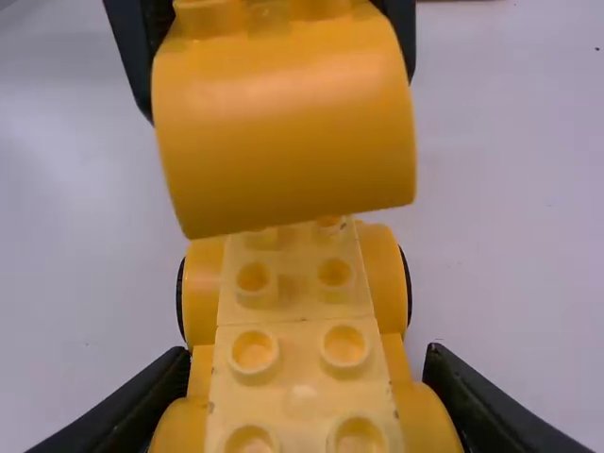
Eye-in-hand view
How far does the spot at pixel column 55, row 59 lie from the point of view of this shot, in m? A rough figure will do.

~0.27 m

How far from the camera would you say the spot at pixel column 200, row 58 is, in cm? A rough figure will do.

~5 cm

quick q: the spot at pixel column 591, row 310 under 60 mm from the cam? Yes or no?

no

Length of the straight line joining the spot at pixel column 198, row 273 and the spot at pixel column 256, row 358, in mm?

~31 mm

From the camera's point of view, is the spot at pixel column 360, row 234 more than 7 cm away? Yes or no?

yes

